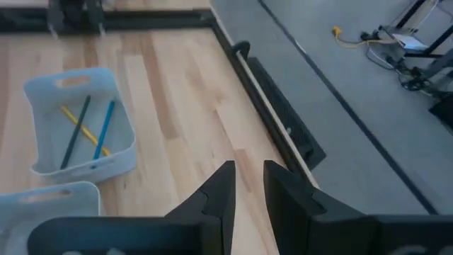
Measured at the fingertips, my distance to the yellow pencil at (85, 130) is 42.5 cm.
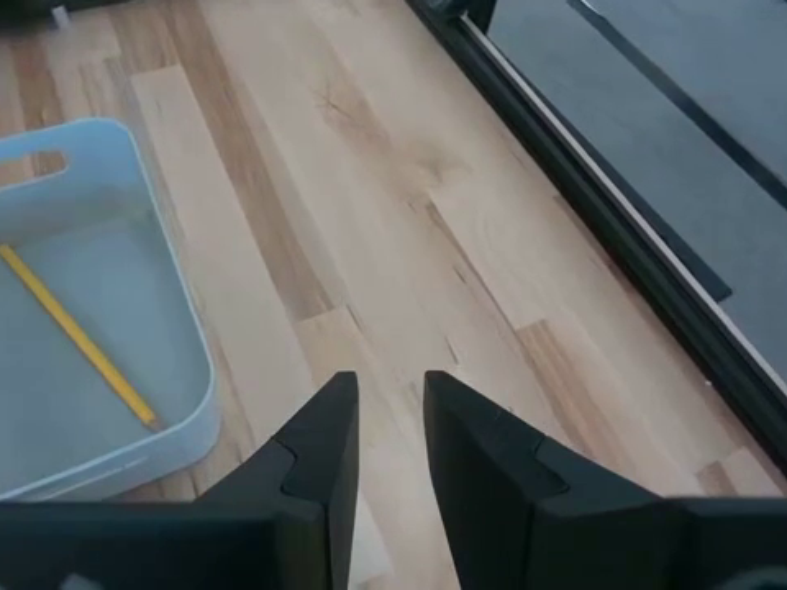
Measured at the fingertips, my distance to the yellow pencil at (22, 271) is 31.3 cm.
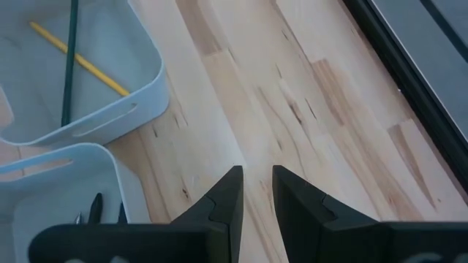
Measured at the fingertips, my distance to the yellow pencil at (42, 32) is 33.0 cm.
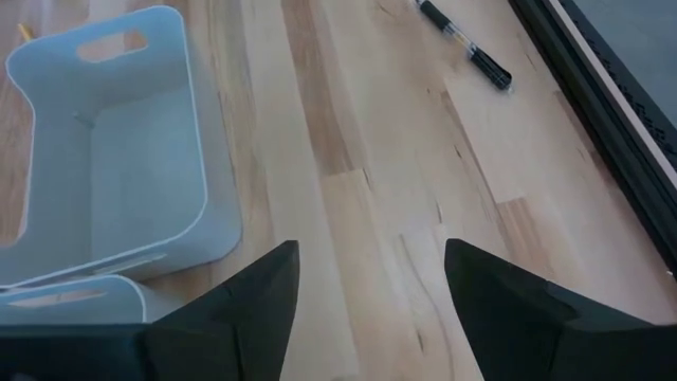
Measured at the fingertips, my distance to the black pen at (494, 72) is 26.8 cm.
